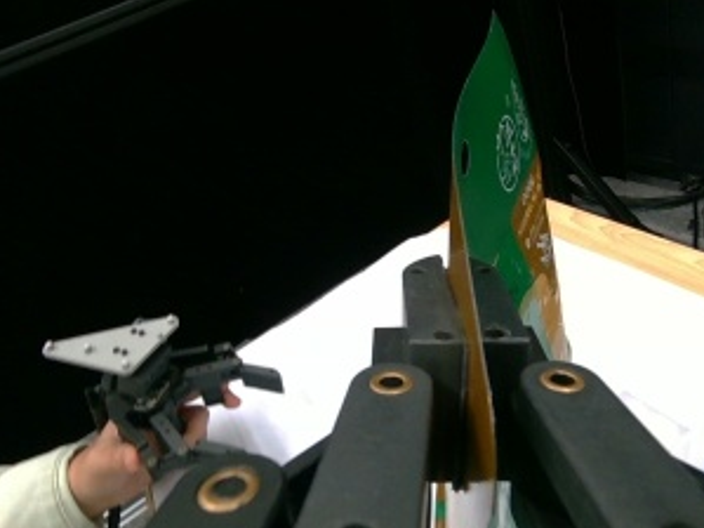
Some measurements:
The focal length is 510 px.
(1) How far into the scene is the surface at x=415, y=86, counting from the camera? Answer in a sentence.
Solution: The surface at x=415, y=86 sits about 1.45 m away.
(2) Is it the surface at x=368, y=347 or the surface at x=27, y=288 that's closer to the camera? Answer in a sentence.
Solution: I'd say the surface at x=368, y=347.
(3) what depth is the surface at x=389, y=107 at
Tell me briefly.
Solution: Approximately 1.45 m.
